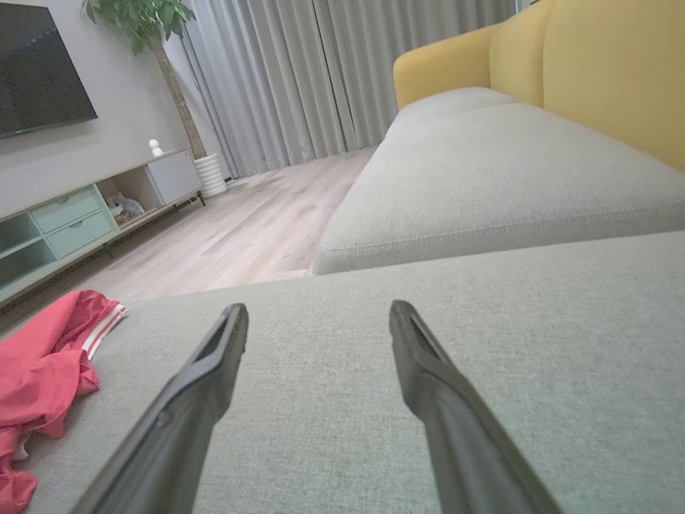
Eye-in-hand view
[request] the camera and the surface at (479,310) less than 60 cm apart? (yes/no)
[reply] yes
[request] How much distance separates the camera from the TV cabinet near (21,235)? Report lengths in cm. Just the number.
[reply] 172.7
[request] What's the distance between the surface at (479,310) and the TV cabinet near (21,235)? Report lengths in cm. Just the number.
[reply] 233.4
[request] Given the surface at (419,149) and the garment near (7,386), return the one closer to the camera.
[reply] garment near (7,386)
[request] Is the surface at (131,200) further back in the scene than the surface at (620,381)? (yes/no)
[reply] yes
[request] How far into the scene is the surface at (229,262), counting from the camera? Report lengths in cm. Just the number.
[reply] 160.0
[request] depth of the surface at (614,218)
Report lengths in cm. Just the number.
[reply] 46.6
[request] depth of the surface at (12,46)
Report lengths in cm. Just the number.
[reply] 189.5
